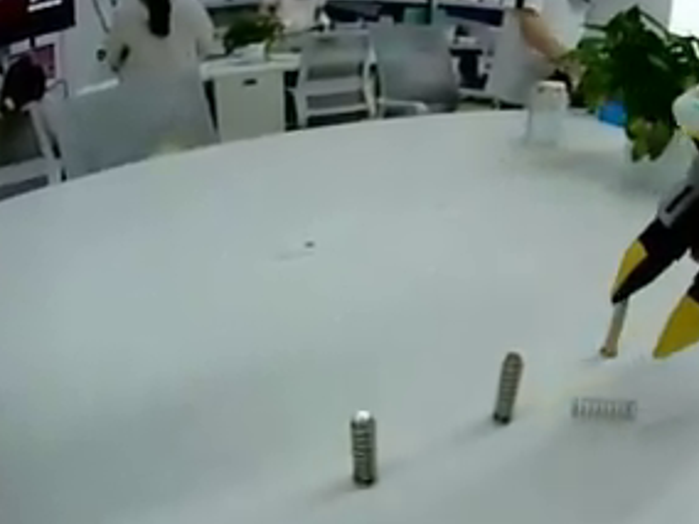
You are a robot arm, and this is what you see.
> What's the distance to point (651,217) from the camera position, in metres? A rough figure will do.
0.72 m
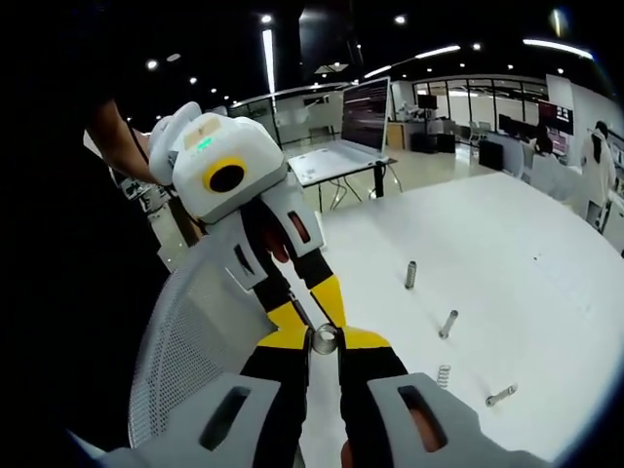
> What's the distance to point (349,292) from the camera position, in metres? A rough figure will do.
0.36 m
